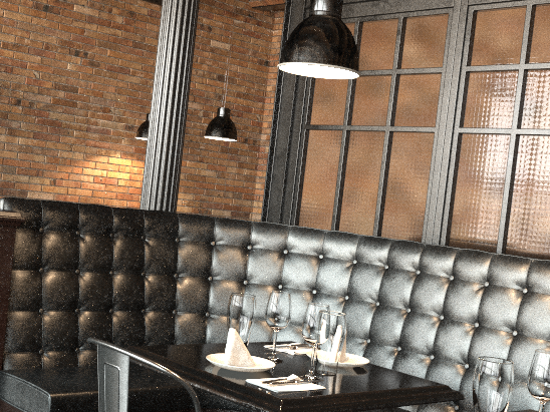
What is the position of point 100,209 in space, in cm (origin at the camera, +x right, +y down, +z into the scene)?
(-80, 1, 406)

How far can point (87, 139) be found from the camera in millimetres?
9012

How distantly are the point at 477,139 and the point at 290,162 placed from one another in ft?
4.18

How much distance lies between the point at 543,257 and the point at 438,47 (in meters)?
1.22

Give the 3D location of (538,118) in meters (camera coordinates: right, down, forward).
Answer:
(1.20, -0.40, 4.09)

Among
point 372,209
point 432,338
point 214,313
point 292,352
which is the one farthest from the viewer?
point 372,209

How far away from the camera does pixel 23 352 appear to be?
3.71m

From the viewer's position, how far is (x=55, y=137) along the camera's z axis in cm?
875

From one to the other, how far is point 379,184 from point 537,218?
3.10 ft

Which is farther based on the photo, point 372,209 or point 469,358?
point 372,209

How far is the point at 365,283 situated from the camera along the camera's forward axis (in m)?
4.12

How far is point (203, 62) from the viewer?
989 cm

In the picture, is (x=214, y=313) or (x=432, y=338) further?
(x=214, y=313)

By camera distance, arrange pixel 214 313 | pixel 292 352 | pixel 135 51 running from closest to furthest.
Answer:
pixel 292 352 < pixel 214 313 < pixel 135 51

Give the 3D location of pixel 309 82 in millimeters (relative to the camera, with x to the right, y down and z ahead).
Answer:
(200, -716, 5193)

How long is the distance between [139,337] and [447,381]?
1.41 m

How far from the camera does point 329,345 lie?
296cm

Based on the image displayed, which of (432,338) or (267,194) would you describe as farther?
(267,194)

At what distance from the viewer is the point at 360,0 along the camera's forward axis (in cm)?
491

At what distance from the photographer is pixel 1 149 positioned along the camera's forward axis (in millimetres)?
8399

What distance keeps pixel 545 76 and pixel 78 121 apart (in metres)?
5.78

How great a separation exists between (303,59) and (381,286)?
4.70 ft

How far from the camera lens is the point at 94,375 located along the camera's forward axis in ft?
12.1
